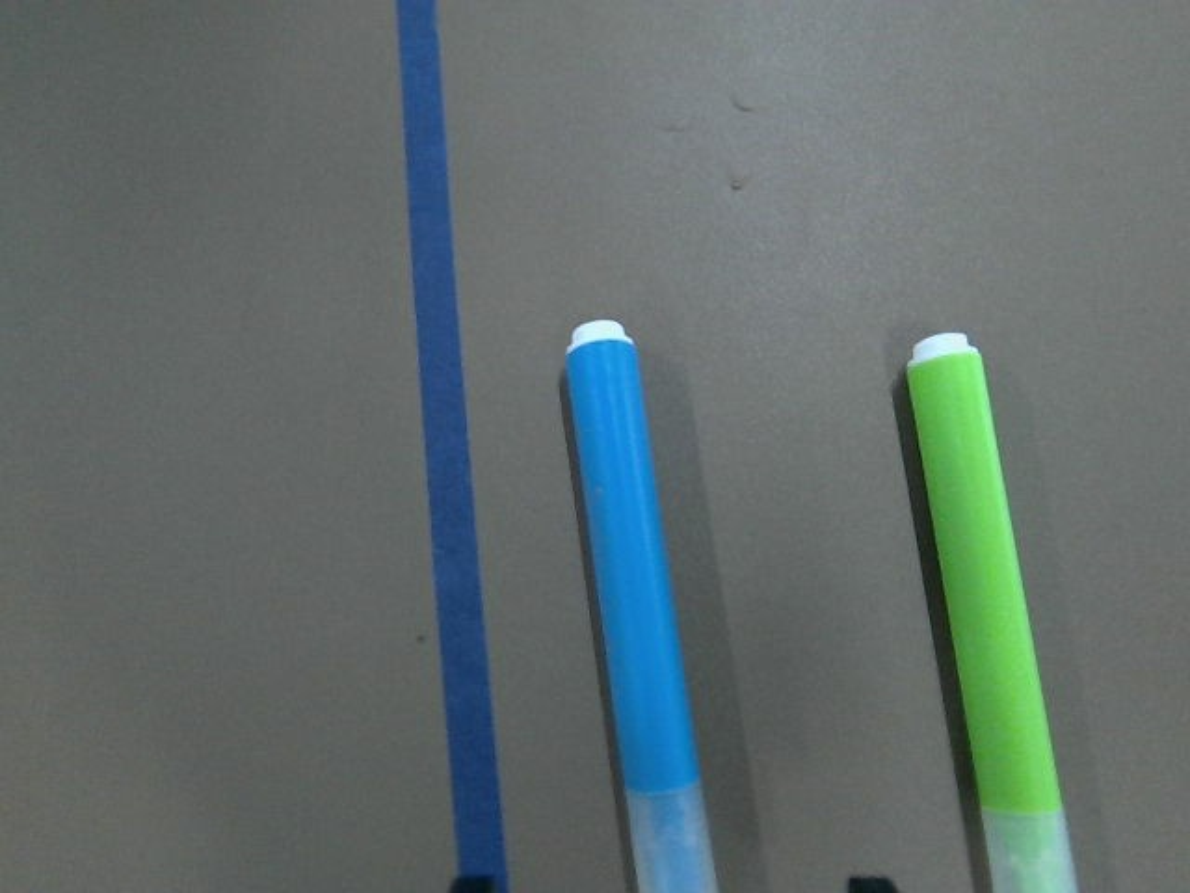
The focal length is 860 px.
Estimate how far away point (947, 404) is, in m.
0.18
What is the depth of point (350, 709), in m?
0.18
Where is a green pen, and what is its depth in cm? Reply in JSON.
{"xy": [986, 596], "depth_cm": 17.3}
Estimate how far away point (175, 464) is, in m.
0.20
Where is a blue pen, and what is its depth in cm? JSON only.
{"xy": [633, 596], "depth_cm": 17.4}
